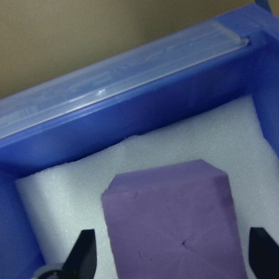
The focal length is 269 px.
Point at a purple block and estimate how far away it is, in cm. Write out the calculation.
Location: (171, 224)
Opposite edges: (109, 239), (235, 216)
Size in pixels = sqrt((235 - 109)**2 + (239 - 216)**2) = 128 px
Physical size ~ 5.7 cm
Depth = focal length * physical size / size in pixels = 269 * 5.7 / 128 = 12.0 cm
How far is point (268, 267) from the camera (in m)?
0.12
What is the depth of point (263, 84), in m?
0.16
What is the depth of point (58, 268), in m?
0.11
